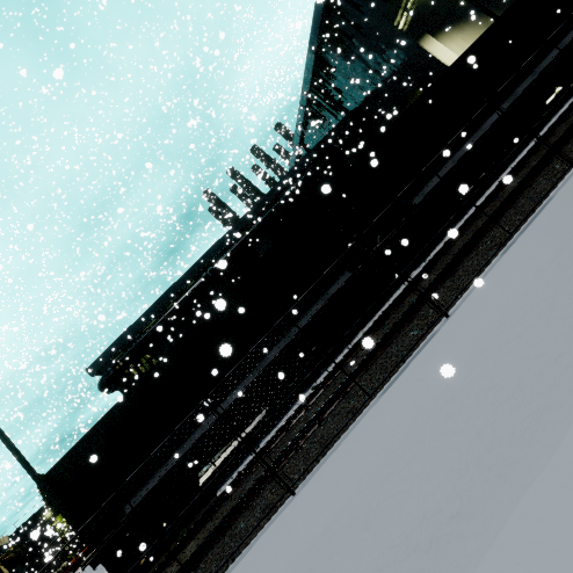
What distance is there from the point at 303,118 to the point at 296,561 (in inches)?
1524

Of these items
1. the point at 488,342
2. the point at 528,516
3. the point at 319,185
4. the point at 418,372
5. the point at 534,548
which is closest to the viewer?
the point at 534,548

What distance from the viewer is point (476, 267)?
7.81 meters

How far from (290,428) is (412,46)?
81.4 ft

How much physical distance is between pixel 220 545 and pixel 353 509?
379 centimetres

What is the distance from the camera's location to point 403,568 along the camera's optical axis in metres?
3.67

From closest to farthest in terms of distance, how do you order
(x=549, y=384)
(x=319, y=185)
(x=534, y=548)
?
(x=534, y=548) < (x=549, y=384) < (x=319, y=185)

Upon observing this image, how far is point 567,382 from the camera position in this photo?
3.92m

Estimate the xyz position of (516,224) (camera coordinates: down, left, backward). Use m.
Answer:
(-1.29, -4.60, -7.90)

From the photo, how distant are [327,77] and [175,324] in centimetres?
2468

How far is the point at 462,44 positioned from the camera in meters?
24.0

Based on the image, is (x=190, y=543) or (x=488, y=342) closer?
(x=488, y=342)

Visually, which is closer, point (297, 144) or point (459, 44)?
point (459, 44)

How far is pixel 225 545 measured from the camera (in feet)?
22.4

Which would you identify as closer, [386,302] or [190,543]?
[190,543]

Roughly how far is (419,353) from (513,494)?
3.57m

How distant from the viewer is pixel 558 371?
13.4 feet

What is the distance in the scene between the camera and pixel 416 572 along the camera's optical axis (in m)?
3.55

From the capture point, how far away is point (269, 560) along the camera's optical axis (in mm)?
5279

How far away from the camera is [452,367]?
533 centimetres

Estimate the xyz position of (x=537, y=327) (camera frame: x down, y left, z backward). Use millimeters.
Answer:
(466, -2924, -4681)

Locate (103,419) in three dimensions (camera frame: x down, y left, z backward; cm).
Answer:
(417, 582, -1146)

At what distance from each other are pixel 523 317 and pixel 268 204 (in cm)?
2769
